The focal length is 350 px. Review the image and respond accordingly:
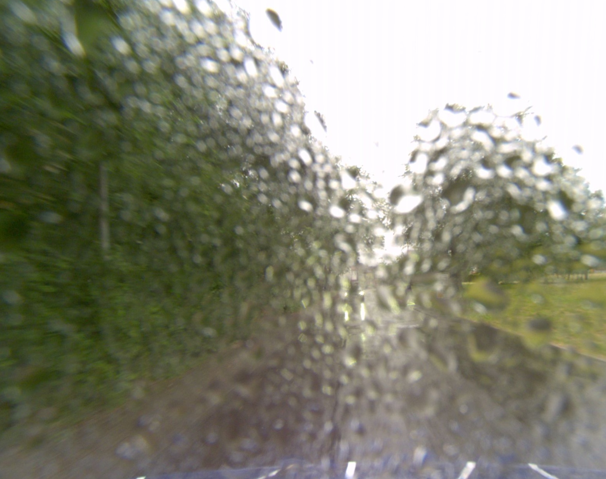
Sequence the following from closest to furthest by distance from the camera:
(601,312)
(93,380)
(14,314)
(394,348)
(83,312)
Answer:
(14,314)
(93,380)
(83,312)
(394,348)
(601,312)

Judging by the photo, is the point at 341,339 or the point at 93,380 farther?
the point at 341,339

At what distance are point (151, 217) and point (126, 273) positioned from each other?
3.32ft

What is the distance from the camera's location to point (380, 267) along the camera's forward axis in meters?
72.3

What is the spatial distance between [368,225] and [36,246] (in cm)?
3649

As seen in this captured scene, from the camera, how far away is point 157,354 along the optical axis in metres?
5.37

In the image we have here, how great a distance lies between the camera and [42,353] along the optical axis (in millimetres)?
3959

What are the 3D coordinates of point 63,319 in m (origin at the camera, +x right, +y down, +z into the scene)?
(-2.81, 0.98, 4.59)

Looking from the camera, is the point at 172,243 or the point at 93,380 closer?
the point at 93,380

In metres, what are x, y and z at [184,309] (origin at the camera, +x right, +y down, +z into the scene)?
(-2.19, 1.37, 7.01)

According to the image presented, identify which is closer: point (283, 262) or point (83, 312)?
point (83, 312)

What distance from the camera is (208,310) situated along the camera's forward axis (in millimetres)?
7200

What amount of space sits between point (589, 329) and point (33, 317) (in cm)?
1082

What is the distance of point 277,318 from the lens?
40.5 feet

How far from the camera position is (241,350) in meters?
8.51

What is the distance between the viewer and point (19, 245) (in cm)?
381

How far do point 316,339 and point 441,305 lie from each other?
43.2 feet

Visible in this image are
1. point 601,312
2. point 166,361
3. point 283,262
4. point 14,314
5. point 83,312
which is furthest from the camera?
point 283,262

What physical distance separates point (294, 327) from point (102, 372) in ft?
26.7

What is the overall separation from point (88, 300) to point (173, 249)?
1929mm

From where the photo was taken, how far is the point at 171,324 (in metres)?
6.17

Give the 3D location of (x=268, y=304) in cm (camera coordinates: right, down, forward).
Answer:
(-119, 247, 1335)

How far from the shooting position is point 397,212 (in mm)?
25007
